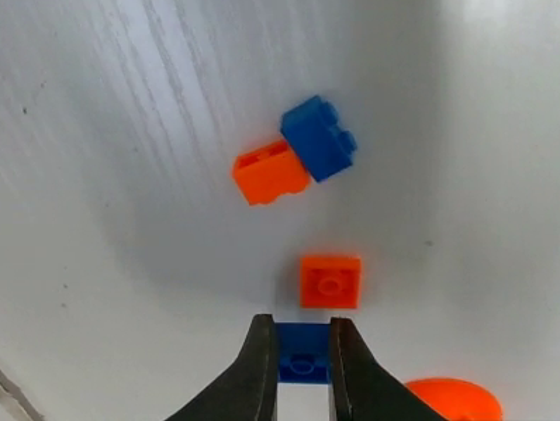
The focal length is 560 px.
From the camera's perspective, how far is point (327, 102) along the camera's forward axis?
12.3 centimetres

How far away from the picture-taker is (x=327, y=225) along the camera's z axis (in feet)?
0.464

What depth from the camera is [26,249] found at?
0.509ft

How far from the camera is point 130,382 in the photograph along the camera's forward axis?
0.605ft

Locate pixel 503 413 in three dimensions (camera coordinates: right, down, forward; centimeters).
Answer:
(7.6, 6.9, 17.8)

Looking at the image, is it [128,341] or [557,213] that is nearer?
[557,213]

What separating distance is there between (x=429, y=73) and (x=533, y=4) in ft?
0.076

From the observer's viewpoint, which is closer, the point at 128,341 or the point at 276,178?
the point at 276,178

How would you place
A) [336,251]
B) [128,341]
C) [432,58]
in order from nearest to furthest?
[432,58] < [336,251] < [128,341]

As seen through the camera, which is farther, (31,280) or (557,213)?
(31,280)

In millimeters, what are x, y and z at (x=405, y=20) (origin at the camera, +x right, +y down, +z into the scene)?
(25, -38, 112)

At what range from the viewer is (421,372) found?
0.170 meters

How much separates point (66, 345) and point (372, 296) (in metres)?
0.098

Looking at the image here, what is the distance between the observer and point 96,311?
0.167 m

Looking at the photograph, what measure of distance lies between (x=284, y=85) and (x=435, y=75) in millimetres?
32

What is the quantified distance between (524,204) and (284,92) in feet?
0.210

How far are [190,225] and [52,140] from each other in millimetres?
38

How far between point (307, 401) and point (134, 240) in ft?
0.266

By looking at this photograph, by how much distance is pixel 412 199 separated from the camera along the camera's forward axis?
0.135m

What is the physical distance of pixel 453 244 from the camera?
0.141 m

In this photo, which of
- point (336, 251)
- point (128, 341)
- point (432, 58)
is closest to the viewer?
point (432, 58)

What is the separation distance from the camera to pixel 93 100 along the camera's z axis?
5.05 inches

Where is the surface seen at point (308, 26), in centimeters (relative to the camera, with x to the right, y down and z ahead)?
(0.6, -3.7, 11.4)
